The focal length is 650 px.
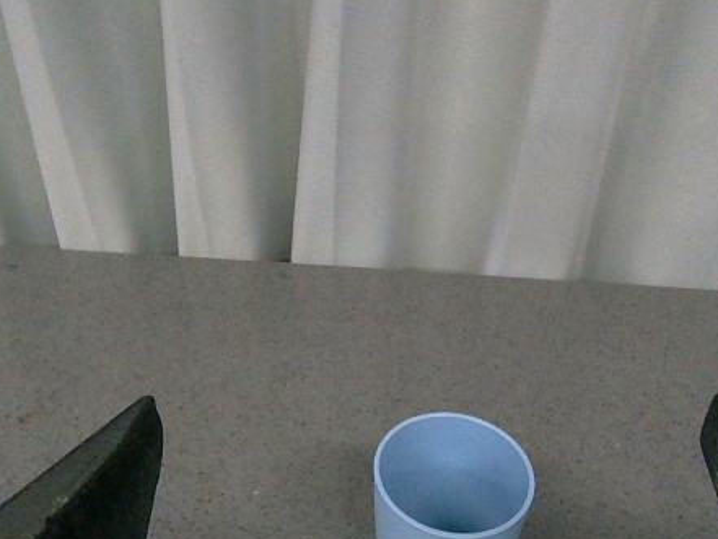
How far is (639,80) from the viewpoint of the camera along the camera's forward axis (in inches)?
22.82

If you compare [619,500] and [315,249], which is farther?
[315,249]

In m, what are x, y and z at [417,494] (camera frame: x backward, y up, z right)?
(-0.373, -0.130, 0.034)

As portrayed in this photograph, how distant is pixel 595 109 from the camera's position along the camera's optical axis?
22.75 inches

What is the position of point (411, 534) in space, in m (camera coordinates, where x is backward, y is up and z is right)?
(-0.299, -0.124, 0.024)

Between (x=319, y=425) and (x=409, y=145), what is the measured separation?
0.938 ft

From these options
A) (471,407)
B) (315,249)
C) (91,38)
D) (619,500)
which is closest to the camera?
(619,500)

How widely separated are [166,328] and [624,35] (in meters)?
0.471

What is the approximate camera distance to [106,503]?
81 mm

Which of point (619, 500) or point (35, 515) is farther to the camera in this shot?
point (619, 500)

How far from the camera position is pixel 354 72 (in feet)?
1.875

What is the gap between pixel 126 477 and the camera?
0.280 ft

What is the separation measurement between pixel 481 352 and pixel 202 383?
240mm

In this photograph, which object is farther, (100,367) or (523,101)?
(523,101)

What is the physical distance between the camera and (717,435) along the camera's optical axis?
0.096 meters

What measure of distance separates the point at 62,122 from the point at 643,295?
1.945 feet

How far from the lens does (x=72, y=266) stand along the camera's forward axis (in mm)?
683

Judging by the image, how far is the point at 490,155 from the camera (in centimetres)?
63.2

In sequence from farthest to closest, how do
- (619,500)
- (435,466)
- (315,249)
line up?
(315,249) → (619,500) → (435,466)

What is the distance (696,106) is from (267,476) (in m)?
0.478

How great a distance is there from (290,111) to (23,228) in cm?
35.1

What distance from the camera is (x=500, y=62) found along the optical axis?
22.92 inches

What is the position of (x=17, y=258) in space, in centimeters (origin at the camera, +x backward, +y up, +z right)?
(-69.8, 1.2, -36.8)
